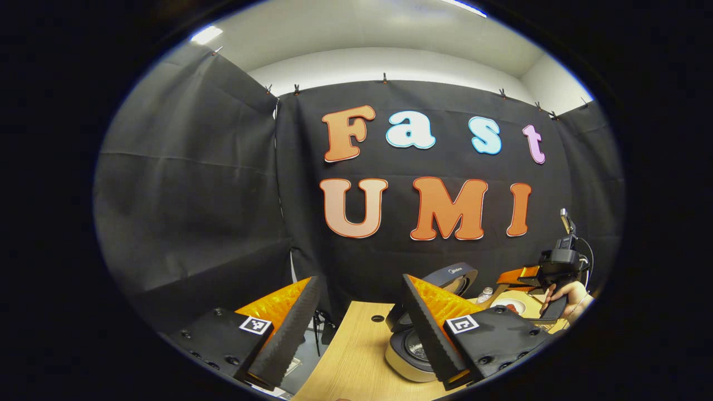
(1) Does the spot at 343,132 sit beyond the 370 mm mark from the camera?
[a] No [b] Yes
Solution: [b] Yes
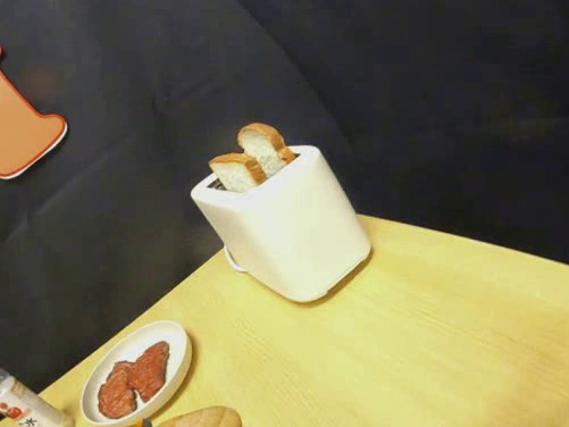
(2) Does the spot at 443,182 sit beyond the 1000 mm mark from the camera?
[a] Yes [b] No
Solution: [b] No
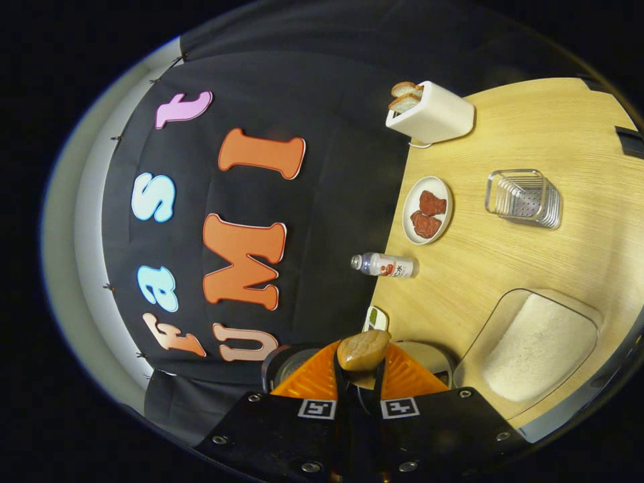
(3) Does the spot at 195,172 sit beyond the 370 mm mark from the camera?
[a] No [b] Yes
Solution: [b] Yes
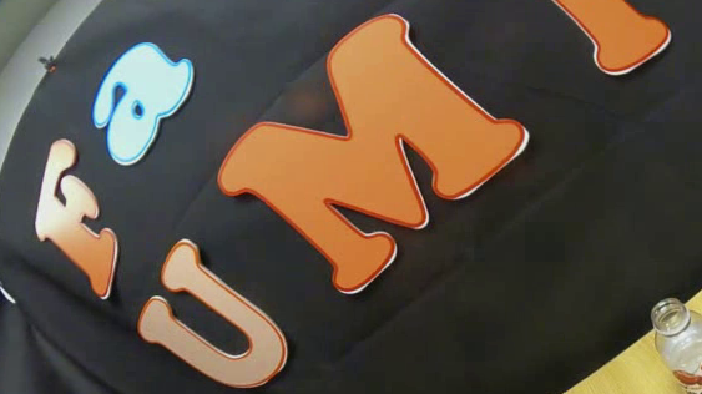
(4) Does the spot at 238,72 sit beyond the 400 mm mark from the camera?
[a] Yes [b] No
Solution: [a] Yes
